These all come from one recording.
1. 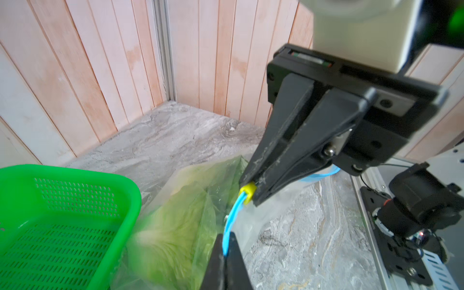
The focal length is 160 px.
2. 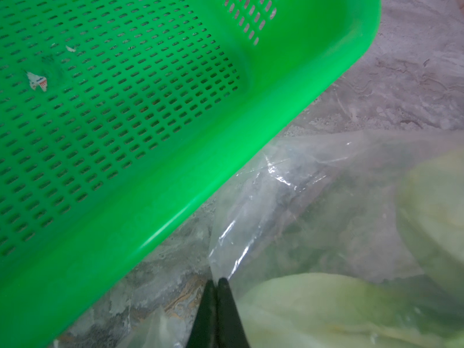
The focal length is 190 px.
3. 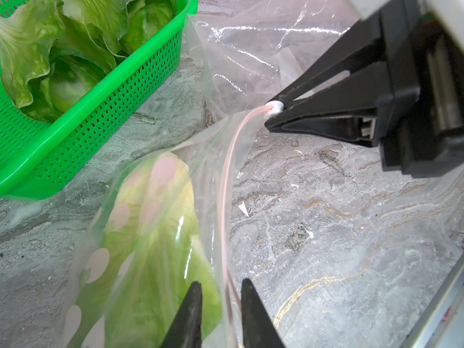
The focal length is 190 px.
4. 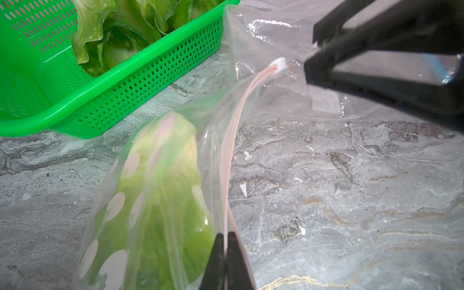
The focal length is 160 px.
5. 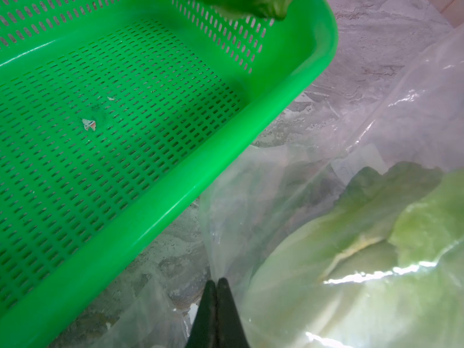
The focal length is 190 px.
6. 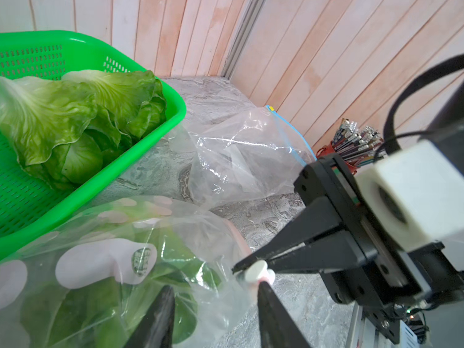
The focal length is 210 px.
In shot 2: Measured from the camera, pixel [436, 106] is 293 millimeters away.
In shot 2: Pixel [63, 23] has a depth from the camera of 142 millimeters.
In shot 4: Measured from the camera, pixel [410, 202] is 234 millimeters away.
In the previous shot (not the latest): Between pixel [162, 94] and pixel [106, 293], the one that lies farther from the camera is pixel [162, 94].
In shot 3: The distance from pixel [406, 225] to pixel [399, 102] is 262 millimeters.
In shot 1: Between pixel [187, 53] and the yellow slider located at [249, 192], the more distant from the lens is pixel [187, 53].
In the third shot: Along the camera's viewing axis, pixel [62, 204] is 233 millimeters out.
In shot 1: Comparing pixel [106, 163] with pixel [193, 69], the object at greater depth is pixel [193, 69].
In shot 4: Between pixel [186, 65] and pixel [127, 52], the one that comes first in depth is pixel [127, 52].
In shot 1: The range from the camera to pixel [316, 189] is 422 millimeters.
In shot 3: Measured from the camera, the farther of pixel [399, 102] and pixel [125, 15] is pixel [125, 15].
